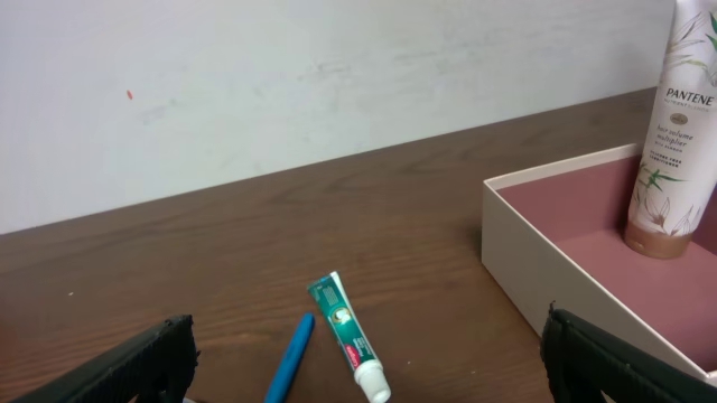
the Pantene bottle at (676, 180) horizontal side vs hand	Right
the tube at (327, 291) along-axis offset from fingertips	191mm
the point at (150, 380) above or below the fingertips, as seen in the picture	Below
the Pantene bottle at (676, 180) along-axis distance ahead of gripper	190mm
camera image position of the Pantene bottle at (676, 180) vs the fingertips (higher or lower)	Higher
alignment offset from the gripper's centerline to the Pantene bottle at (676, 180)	Right: 246mm, down: 37mm
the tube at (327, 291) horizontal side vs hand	Left
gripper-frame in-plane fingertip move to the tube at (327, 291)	Left: 30mm, down: 147mm
